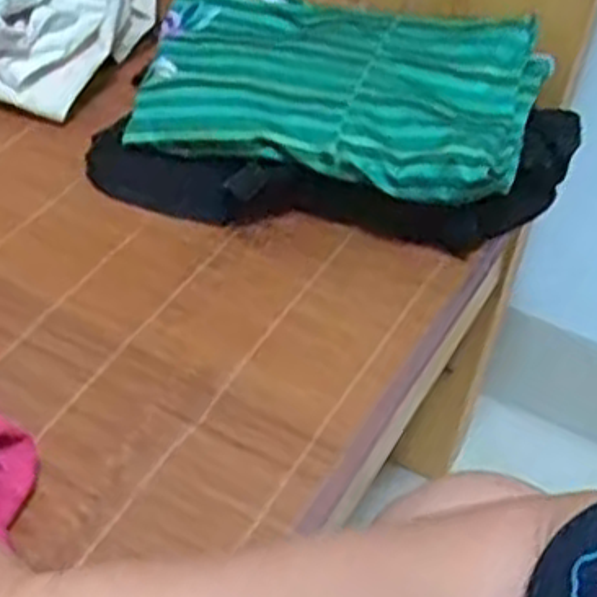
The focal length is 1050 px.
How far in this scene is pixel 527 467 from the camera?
45.95 inches

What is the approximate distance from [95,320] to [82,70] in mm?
226

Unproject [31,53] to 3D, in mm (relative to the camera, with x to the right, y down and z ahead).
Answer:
(-187, -172, 732)

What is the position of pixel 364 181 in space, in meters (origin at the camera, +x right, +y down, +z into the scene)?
(0.039, -0.069, 0.618)

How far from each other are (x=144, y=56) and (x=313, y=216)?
0.714ft

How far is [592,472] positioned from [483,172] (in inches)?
25.98

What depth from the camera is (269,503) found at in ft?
1.694

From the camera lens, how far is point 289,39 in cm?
69.5

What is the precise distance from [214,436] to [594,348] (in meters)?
0.609

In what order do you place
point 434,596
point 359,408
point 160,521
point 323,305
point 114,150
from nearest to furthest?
point 434,596 → point 160,521 → point 359,408 → point 323,305 → point 114,150

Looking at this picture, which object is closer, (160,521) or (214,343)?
(160,521)

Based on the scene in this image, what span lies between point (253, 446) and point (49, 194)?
10.10 inches

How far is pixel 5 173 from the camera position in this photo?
717 millimetres

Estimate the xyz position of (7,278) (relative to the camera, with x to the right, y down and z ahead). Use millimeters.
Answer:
(-177, -12, 635)

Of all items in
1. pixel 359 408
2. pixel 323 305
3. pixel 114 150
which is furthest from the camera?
pixel 114 150

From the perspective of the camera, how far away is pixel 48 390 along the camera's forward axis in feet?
1.868

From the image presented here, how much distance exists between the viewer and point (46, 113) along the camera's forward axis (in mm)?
750

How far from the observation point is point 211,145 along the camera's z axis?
65.9 centimetres

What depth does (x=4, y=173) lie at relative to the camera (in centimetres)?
71.7

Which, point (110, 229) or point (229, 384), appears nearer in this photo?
point (229, 384)

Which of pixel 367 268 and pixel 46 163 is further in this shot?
pixel 46 163

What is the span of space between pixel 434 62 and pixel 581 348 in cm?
47.7

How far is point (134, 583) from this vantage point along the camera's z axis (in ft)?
1.237
